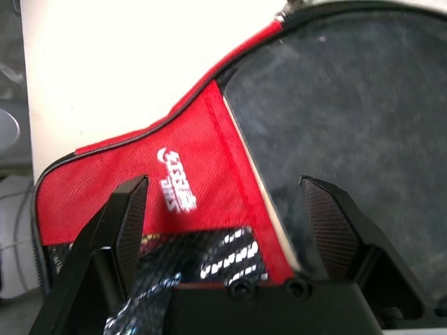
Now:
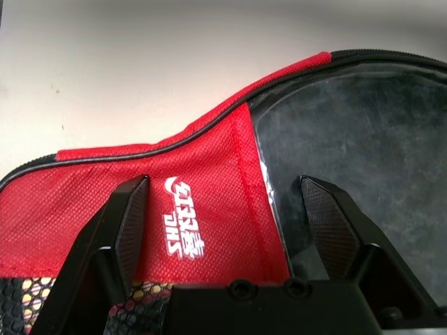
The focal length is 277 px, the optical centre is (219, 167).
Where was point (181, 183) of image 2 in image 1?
[171, 152]
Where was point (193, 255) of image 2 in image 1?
[189, 209]
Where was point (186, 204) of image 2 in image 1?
[177, 169]
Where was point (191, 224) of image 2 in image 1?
[183, 184]
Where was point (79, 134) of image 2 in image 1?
[92, 135]
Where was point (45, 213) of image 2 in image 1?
[72, 195]
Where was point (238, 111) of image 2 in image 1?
[208, 88]
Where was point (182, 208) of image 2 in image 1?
[174, 172]
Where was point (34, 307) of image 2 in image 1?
hidden
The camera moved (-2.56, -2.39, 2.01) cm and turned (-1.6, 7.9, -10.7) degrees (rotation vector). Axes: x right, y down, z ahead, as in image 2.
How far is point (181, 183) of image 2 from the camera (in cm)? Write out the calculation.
Match in image 1: (171, 152)
Lens distortion: small
Corrected for the turn = (171, 152) rotated by (1.6, -7.9, 10.7) degrees = (135, 131)
Parallax in y = 131 - 183 = -52 px
Pixels from centre = 131 - 167 = -36 px
Depth = (focal length × move down - pixels from centre × move ahead) / parallax = (277 × (-2.39) - (-36) × 2.01) / (-52) = (-662.03 - (-72.36)) / (-52) = -589.67 / (-52) = 11.3 cm
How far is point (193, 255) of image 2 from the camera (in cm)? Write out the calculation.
Match in image 1: (189, 209)
Lens distortion: small
Corrected for the turn = (189, 209) rotated by (1.6, -7.9, 10.7) degrees = (143, 192)
Parallax in y = 192 - 255 = -63 px
Pixels from centre = 192 - 167 = 25 px
Depth = (focal length × move down - pixels from centre × move ahead) / parallax = (277 × (-2.39) - 25 × 2.01) / (-63) = (-662.03 - 50.25) / (-63) = -712.28 / (-63) = 11.3 cm
